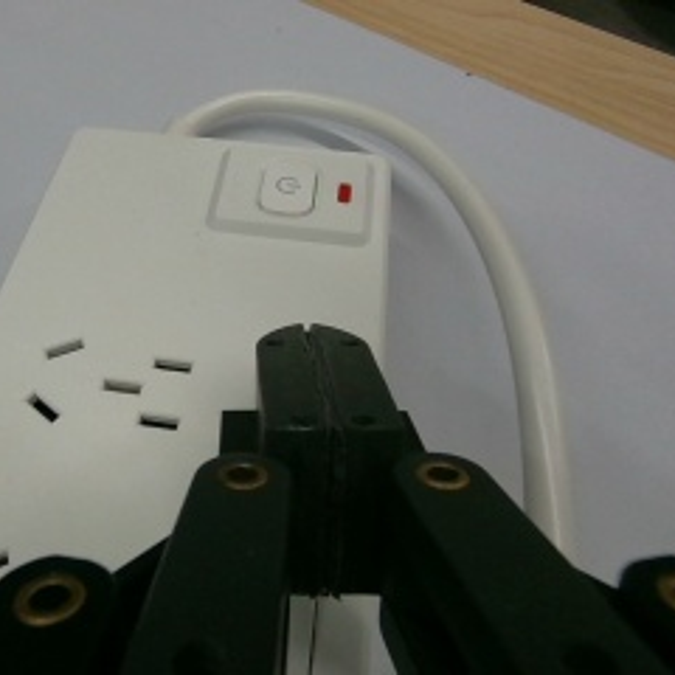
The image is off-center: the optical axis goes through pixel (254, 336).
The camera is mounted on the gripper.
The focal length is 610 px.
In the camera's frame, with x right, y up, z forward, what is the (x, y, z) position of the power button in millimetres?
(9, 39, 150)
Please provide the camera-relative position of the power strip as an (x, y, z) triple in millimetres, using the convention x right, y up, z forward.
(-12, 22, 143)
